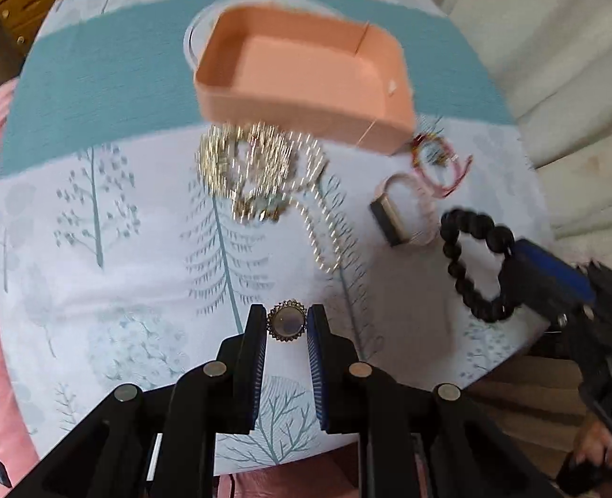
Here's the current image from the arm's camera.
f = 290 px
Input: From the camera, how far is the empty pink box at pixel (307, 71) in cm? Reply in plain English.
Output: The depth is 24.9cm.
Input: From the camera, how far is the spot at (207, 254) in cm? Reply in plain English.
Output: The depth is 20.4cm.
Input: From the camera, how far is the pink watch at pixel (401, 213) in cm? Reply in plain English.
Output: The depth is 24.6cm.
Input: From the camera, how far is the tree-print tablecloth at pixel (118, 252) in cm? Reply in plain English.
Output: The depth is 18.8cm.
